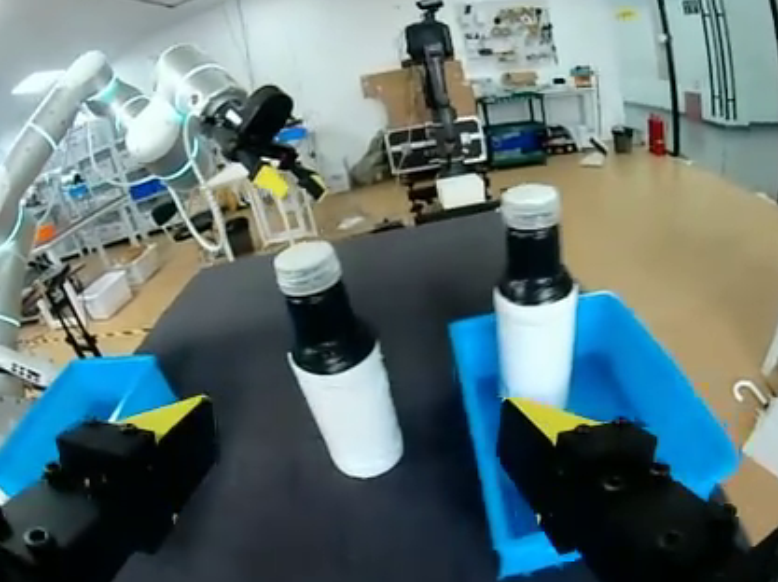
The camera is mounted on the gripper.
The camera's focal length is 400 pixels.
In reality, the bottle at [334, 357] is 2 in wide.
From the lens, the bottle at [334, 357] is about 10 in away.
